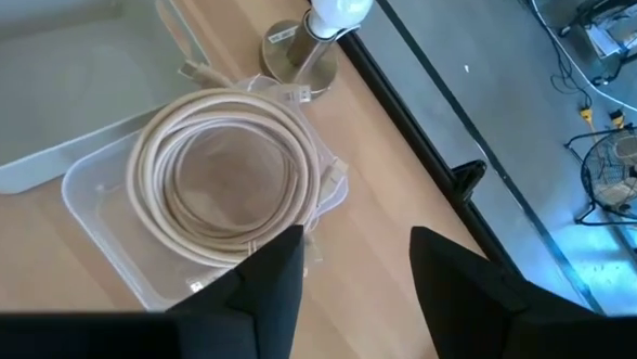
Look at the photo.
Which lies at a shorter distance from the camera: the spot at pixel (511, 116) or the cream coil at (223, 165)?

the cream coil at (223, 165)

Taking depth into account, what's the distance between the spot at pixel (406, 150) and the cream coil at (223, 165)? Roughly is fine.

25 cm

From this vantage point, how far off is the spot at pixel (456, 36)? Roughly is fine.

205 cm

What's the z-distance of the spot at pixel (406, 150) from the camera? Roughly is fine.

49 cm

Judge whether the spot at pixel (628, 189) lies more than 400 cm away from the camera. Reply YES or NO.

NO

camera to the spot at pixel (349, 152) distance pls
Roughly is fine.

45 cm

